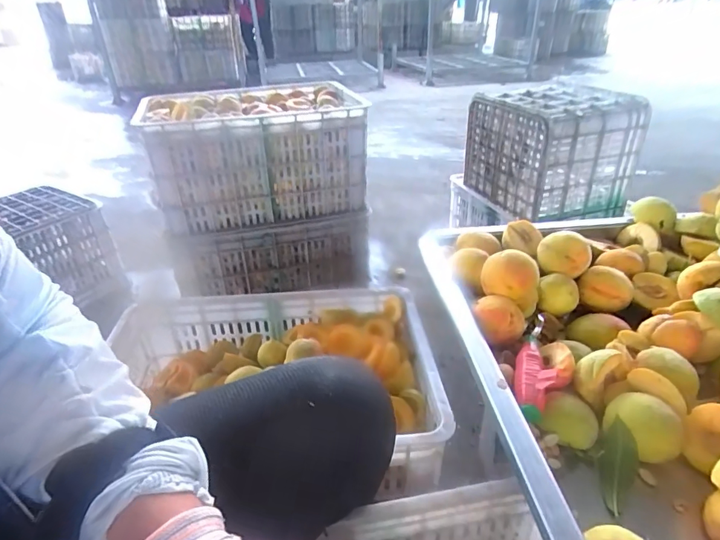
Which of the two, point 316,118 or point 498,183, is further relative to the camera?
point 498,183

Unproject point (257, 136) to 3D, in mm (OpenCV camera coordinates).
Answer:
(-236, -306, 1032)

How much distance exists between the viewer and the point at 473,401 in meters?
1.031

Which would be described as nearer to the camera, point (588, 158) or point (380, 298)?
point (380, 298)

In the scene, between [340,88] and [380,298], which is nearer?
[380,298]

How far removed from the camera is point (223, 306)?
0.865 meters

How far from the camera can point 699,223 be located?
2.052 ft

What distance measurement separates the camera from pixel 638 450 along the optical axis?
0.382 meters

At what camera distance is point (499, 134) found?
1.210 m

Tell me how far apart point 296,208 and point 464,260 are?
64.5cm

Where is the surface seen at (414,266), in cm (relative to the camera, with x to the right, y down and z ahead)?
(17.5, -1.3, 143.7)

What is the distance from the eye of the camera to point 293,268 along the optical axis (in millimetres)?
1214

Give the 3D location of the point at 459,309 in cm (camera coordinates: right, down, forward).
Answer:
(10.2, 4.1, 46.0)

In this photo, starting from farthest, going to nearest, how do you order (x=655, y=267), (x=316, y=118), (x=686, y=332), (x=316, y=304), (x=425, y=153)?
(x=425, y=153)
(x=316, y=118)
(x=316, y=304)
(x=655, y=267)
(x=686, y=332)

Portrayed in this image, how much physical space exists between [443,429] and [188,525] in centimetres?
41.5

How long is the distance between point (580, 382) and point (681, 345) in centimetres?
13.4

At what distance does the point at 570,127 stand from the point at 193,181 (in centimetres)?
87.8

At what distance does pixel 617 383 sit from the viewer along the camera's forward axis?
42.6cm

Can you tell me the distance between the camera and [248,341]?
89.8 cm

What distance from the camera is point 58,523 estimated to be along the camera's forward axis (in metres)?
0.248

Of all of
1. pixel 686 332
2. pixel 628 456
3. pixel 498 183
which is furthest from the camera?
pixel 498 183

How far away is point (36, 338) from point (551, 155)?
107.2 centimetres

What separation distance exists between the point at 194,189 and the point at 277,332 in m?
0.412
